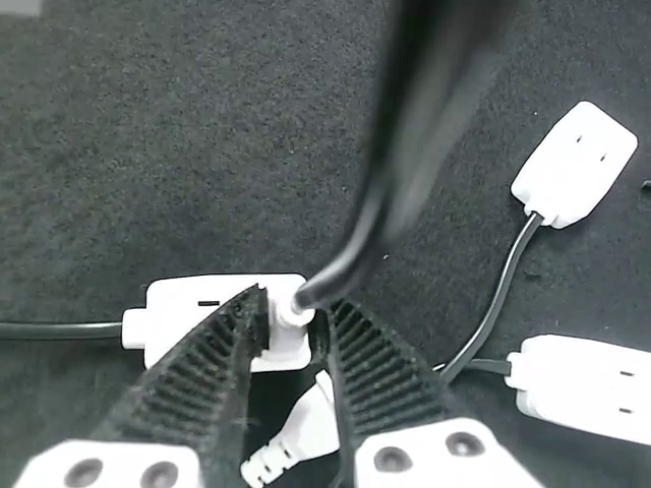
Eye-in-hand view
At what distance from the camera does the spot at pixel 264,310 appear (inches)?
4.8 in

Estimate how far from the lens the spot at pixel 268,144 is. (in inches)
7.0 in

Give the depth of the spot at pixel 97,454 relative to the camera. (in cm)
7.3 cm

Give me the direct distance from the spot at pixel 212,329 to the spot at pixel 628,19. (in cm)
24.7 cm

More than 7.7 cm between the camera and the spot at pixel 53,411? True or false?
True

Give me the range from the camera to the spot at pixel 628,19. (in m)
0.224 m

